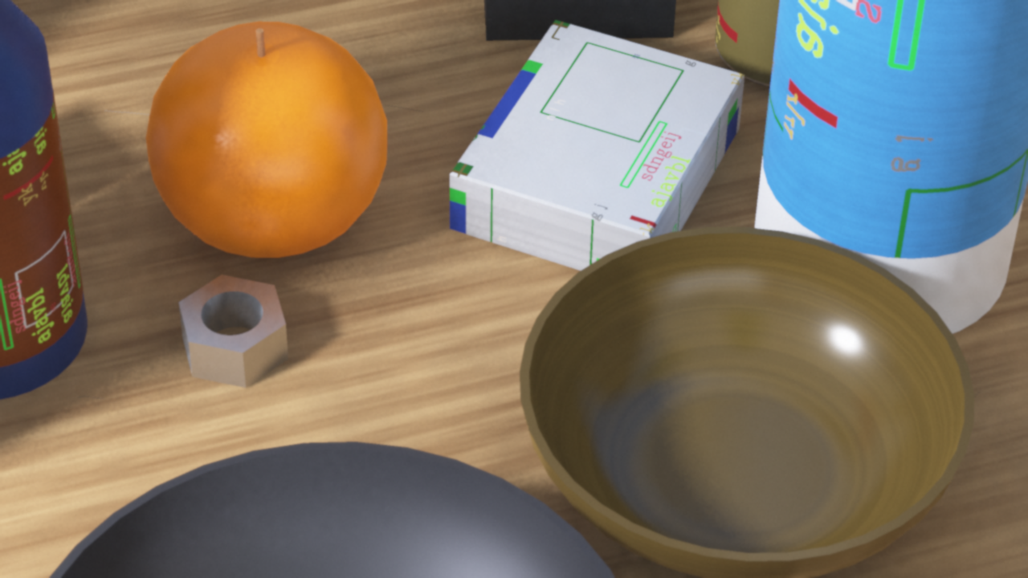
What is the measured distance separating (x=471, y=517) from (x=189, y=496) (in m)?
0.084

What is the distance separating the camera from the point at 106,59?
37.47 inches

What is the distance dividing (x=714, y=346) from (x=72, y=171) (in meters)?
0.241

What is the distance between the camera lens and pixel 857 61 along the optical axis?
776 millimetres

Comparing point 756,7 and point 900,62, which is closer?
point 900,62

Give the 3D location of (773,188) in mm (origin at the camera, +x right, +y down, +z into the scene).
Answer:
(86, -33, 844)

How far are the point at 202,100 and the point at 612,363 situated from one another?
0.158 meters

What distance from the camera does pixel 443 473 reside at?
2.488 feet

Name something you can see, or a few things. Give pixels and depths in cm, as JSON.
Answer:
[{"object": "bowl", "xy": [745, 402], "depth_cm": 82.8}]

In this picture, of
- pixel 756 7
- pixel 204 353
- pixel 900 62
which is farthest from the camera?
pixel 756 7

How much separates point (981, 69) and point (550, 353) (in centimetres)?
16.0

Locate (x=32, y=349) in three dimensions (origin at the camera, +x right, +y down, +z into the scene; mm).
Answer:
(-155, 20, 821)

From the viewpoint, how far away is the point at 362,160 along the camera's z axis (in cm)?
84.4

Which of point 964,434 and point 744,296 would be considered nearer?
point 964,434

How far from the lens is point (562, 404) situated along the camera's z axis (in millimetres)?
806

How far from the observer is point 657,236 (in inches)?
32.62

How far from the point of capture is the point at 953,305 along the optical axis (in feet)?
2.777

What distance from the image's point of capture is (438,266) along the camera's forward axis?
876mm
